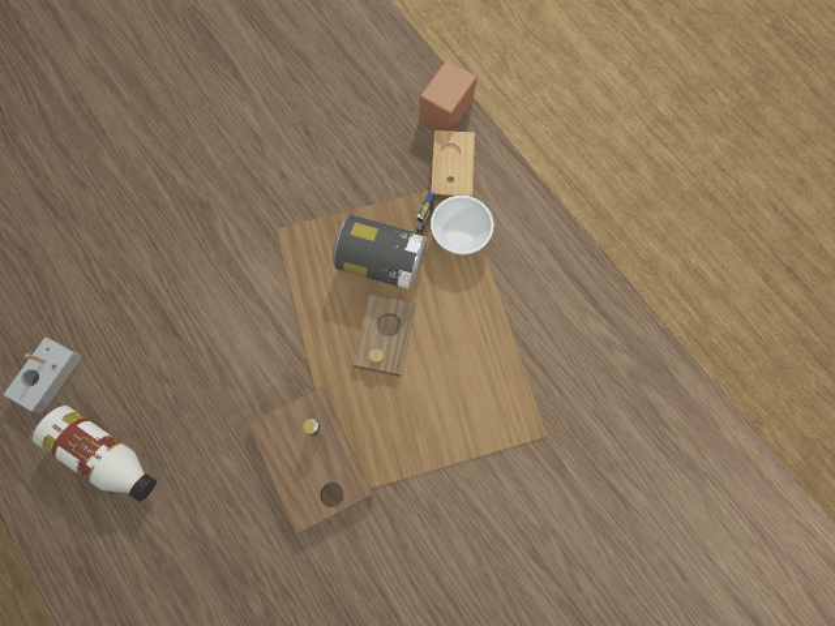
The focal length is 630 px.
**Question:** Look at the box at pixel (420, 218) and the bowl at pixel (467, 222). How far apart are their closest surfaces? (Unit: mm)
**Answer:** 7

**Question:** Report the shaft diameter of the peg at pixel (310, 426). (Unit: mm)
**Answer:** 18

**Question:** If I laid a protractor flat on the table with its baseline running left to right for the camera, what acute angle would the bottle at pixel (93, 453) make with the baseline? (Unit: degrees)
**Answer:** 32

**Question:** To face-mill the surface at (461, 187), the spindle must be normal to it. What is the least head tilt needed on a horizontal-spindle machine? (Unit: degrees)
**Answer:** 89

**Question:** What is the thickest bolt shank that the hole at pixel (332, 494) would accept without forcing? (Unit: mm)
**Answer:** 29

